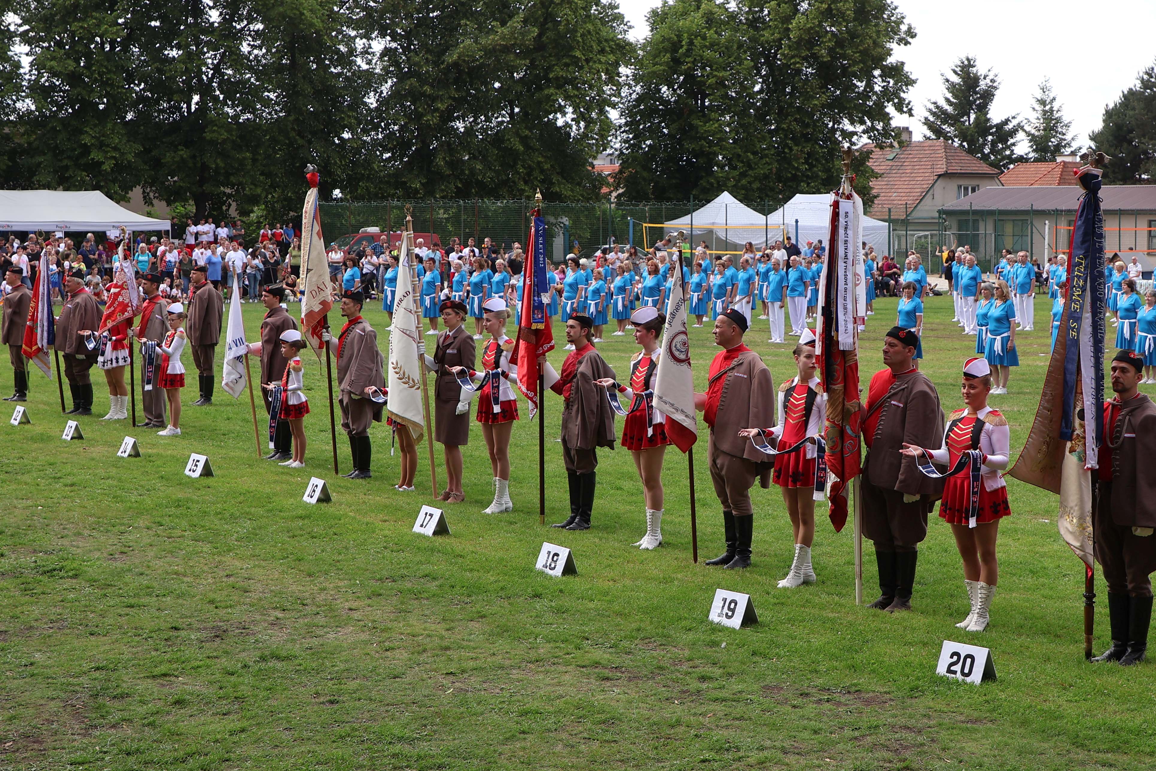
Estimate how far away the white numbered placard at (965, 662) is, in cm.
836.7
